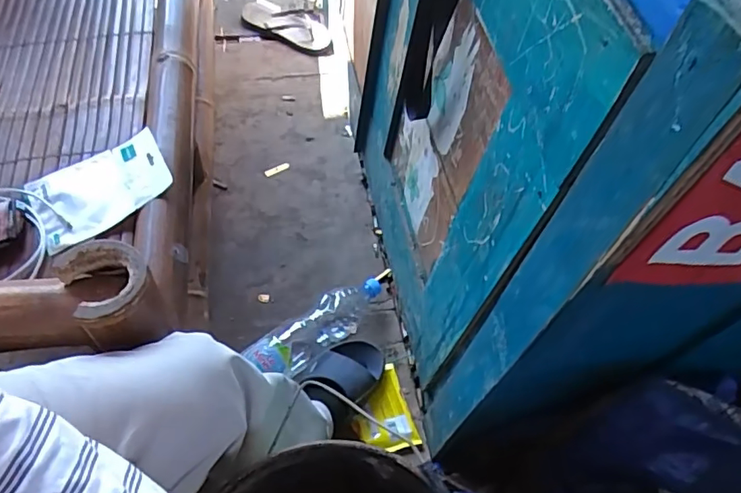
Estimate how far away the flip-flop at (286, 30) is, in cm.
141.0
